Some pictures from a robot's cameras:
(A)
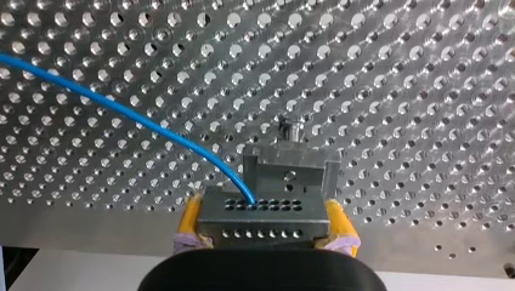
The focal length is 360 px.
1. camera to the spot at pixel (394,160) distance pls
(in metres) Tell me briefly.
Roughly 0.288 m from the viewpoint.
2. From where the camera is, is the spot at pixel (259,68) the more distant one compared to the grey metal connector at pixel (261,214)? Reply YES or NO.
YES
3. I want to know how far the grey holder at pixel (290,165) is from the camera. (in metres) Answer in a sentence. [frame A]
I'd say 0.161 m.
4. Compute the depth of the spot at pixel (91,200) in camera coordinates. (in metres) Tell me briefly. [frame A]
Roughly 0.346 m from the viewpoint.
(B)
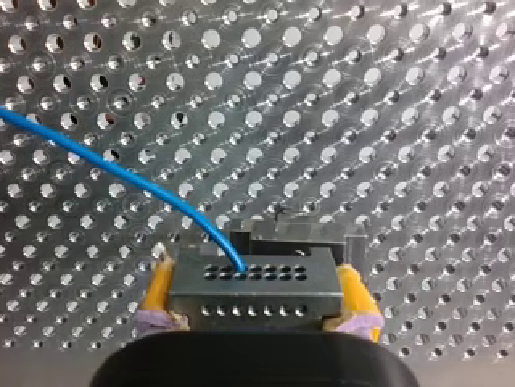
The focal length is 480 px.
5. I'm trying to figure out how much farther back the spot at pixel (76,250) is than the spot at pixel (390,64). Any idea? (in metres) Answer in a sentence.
The gap is 0.051 m.
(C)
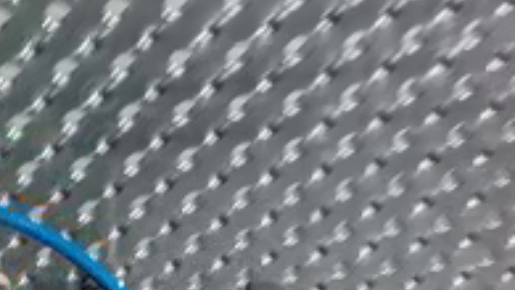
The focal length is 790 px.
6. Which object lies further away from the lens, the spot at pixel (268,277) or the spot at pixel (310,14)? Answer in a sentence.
The spot at pixel (268,277) is the farther one.
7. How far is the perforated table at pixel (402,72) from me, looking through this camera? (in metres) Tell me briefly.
Around 0.291 m.
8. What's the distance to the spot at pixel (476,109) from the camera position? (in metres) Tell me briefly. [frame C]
Somewhere near 0.303 m.
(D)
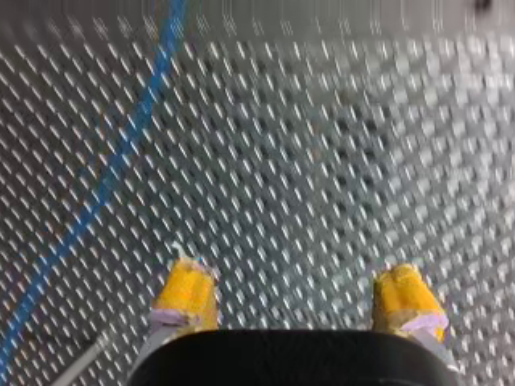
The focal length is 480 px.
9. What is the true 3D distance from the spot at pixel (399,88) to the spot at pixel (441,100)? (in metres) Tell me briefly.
approx 0.029 m
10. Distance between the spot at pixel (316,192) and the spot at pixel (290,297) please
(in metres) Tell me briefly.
Roughly 0.094 m in a straight line.
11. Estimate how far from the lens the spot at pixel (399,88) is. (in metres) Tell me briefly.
Approximately 0.327 m.
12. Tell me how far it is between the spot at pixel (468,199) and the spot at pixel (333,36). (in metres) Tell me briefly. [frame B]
0.114 m
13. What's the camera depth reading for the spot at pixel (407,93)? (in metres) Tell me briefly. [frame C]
Around 0.295 m.
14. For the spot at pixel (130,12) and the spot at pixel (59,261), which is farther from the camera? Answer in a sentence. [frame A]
It would be the spot at pixel (59,261).
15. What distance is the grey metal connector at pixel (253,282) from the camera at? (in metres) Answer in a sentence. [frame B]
The camera is 0.124 m from the grey metal connector at pixel (253,282).
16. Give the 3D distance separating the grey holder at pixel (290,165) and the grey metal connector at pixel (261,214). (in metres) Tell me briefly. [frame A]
Best guess: 0.042 m.
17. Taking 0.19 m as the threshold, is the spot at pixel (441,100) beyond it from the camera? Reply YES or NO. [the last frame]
YES
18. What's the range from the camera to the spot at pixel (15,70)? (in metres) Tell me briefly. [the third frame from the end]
Depth: 0.254 m.
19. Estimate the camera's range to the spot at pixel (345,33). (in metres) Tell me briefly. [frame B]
Looks like 0.237 m.
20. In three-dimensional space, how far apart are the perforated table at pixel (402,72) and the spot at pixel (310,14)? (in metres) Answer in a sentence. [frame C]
It's about 0.041 m.
